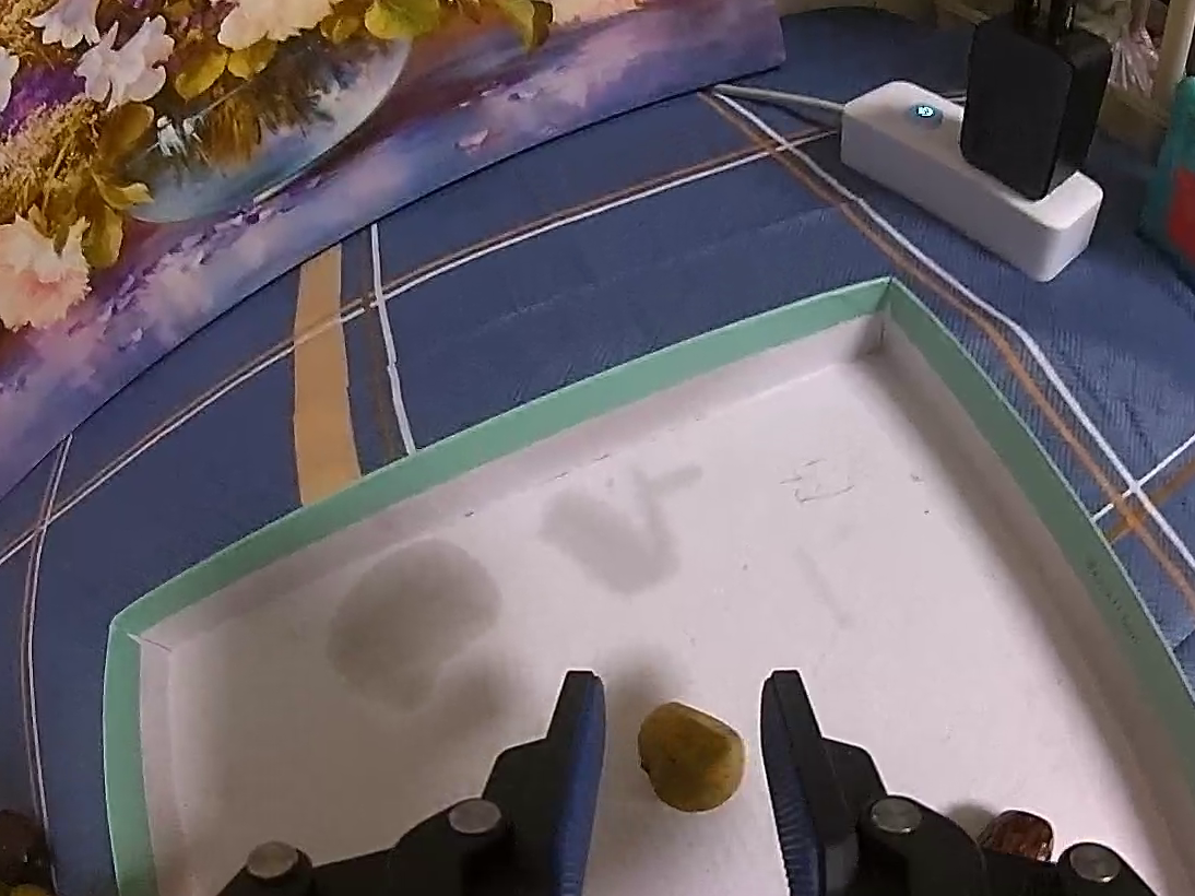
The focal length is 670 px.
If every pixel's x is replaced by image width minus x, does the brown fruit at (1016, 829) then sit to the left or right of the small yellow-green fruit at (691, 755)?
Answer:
Left
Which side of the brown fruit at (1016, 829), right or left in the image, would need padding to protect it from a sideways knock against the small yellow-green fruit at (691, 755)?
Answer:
Left
